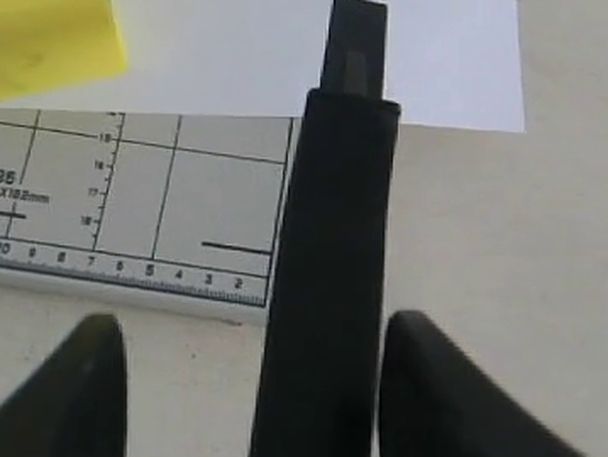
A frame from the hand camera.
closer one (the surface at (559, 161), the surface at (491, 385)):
The surface at (491, 385)
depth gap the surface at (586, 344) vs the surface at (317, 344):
202 mm
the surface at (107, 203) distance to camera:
287 mm
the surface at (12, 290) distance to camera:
316 mm
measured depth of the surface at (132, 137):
294 mm
